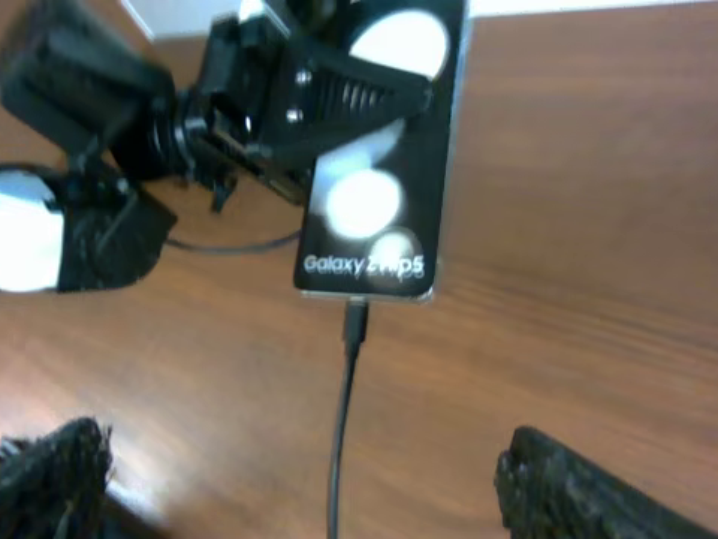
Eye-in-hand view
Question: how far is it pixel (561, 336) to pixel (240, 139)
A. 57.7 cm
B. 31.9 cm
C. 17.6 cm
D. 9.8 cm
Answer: B. 31.9 cm

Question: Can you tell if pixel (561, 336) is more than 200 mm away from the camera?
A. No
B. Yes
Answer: B. Yes

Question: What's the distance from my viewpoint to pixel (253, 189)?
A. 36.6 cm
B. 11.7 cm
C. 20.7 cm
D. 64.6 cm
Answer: D. 64.6 cm

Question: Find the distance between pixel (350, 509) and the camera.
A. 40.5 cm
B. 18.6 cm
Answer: A. 40.5 cm

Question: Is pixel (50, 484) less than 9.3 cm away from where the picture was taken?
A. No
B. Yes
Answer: B. Yes

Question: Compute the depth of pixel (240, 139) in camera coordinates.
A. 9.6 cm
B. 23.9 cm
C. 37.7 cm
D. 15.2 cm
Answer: B. 23.9 cm

